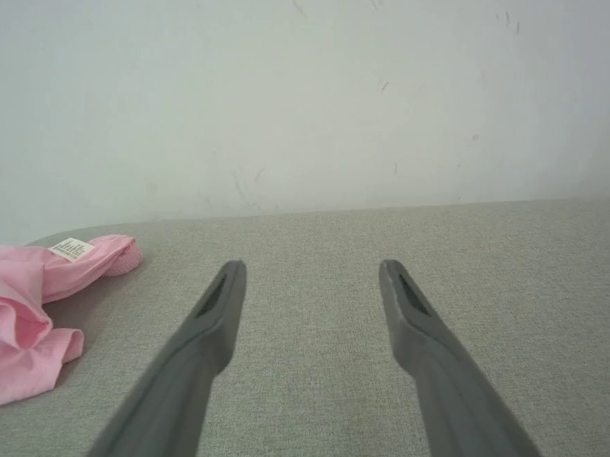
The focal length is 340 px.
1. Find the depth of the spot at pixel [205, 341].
About 7.5 cm from the camera.
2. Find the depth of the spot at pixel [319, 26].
About 44.3 cm from the camera.
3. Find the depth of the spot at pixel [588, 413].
About 19.4 cm from the camera.
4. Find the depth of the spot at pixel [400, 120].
About 51.5 cm from the camera.
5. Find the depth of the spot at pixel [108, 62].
About 47.0 cm from the camera.
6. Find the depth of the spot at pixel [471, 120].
About 51.4 cm from the camera.
